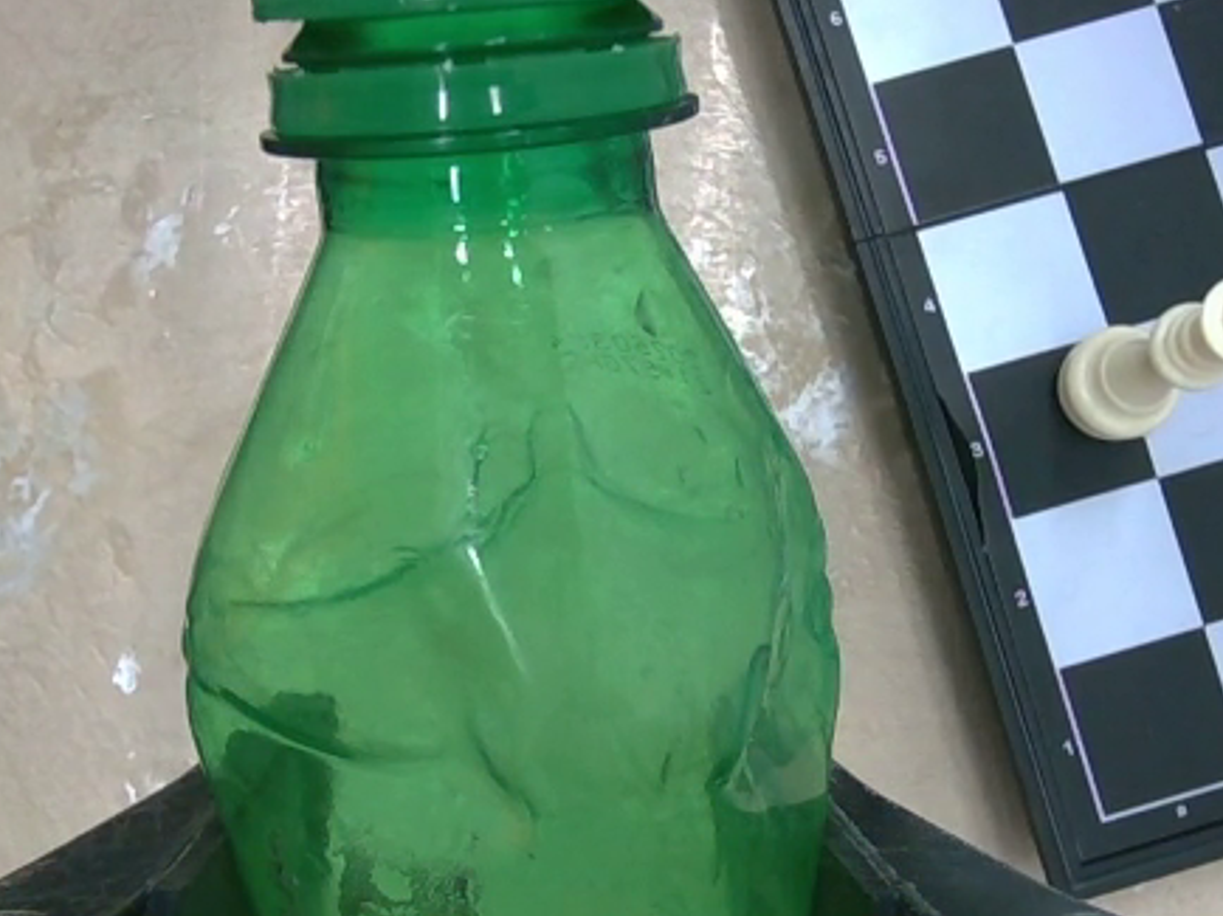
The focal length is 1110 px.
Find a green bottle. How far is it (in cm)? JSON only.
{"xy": [514, 652], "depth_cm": 7.8}
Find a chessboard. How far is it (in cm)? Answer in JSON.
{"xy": [1097, 108], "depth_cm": 25.8}
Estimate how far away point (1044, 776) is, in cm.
24.9
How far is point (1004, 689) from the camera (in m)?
0.250
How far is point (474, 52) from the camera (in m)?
0.069
